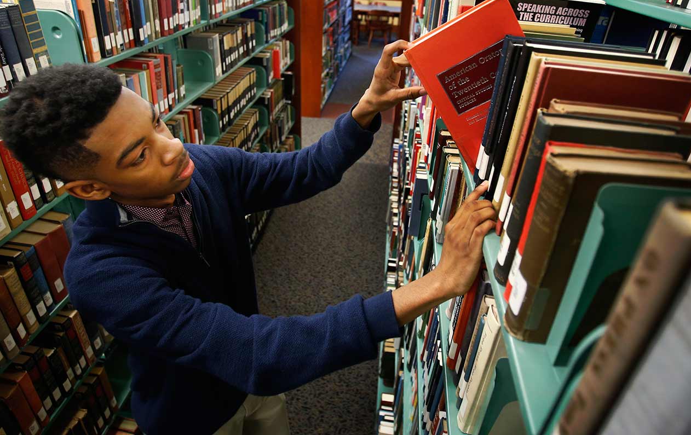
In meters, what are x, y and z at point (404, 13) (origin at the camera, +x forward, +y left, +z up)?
(4.53, -0.62, 2.14)

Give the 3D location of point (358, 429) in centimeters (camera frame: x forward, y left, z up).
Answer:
(220, -6, -109)

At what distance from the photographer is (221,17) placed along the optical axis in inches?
104

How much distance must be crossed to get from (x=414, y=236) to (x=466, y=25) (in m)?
1.07

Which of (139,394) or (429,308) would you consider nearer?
(429,308)

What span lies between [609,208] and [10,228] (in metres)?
1.59

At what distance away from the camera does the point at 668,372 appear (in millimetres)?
285

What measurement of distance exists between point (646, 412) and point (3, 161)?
1.60 metres

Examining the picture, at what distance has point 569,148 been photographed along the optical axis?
49 cm

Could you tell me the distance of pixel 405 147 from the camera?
9.82 ft

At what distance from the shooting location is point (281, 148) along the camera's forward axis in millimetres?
4267

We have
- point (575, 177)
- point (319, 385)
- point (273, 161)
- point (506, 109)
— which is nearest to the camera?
point (575, 177)

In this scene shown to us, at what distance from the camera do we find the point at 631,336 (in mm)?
315

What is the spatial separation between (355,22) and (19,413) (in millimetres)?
10273

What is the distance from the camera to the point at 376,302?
862mm

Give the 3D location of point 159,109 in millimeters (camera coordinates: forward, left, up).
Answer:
(2118, 932, 539)

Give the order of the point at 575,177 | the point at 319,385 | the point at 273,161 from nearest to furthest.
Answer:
the point at 575,177, the point at 273,161, the point at 319,385

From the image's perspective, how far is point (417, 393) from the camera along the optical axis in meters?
1.48

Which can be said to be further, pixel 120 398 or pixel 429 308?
pixel 120 398

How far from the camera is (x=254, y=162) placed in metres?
1.39

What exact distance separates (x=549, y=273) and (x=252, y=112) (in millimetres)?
3346

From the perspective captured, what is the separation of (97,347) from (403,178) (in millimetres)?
1973

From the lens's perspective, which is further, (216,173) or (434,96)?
(216,173)
